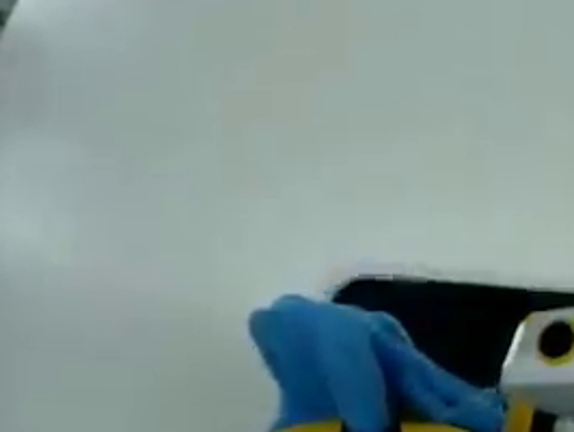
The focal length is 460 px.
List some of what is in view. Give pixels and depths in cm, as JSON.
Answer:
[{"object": "cleaning cloth", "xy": [344, 366], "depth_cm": 10.8}]

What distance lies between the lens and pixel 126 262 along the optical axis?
0.738 feet

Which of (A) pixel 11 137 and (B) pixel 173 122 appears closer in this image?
(B) pixel 173 122

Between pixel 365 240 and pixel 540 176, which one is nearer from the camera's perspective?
pixel 540 176

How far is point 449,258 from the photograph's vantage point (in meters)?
0.136

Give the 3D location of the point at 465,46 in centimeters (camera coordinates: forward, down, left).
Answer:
(15.3, -6.4, -6.5)

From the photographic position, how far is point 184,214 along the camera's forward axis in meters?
0.209

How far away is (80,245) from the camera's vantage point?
10.03 inches

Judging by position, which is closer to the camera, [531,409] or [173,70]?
[531,409]

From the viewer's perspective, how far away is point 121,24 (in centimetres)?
31.0

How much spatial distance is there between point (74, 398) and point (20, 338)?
0.291 ft

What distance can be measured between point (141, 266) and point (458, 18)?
0.598 feet

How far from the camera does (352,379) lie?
105mm

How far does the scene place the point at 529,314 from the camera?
114 millimetres

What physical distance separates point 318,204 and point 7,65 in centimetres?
52.8

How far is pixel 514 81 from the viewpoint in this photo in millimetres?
139

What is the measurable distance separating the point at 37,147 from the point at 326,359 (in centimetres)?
32.5

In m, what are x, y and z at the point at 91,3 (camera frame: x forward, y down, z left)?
(0.368, -0.197, 0.190)
